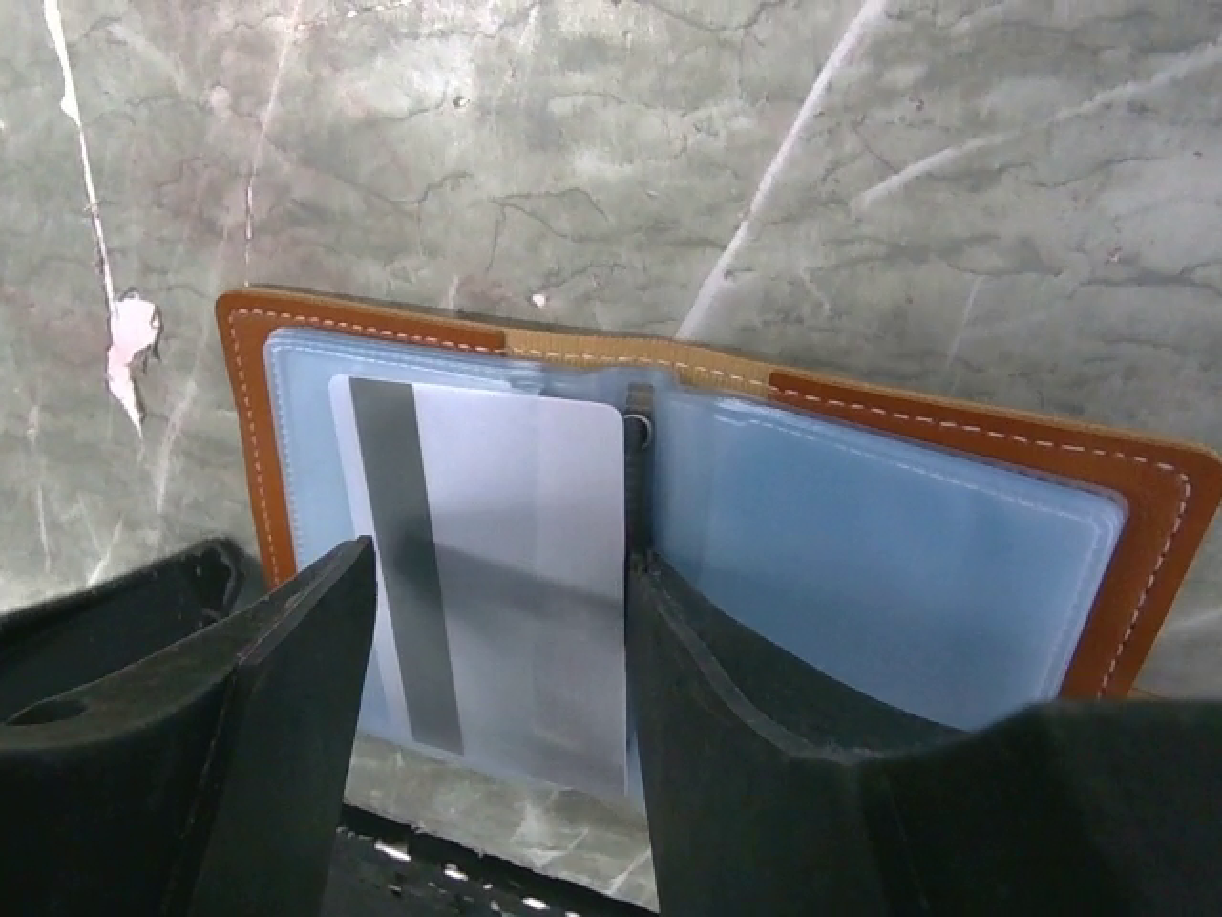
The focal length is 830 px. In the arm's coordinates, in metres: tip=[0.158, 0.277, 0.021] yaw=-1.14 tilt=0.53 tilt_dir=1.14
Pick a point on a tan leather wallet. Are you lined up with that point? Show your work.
Tan leather wallet: pixel (1161, 476)
Where the gripper would land: (495, 558)
Offset right in the image: about 0.097 m
Offset up in the image: about 0.030 m
Image right, in the arm's axes = (cos(yaw), sin(yaw)) = (cos(-1.14), sin(-1.14)) = (0.418, -0.909)
Image up, in the arm's axes = (-sin(yaw), cos(yaw)) = (0.909, 0.418)
Move = offset right * image right + offset up * image up = 0.097 * (0.418, -0.909) + 0.030 * (0.909, 0.418) = (0.068, -0.076) m
Goal = tip + move = (0.158, 0.277) + (0.068, -0.076) = (0.226, 0.201) m
Distance to move = sqrt(0.068^2 + (-0.076)^2) = 0.102 m
Lined up (within 0.02 m)? 0.102 >= 0.02, so no
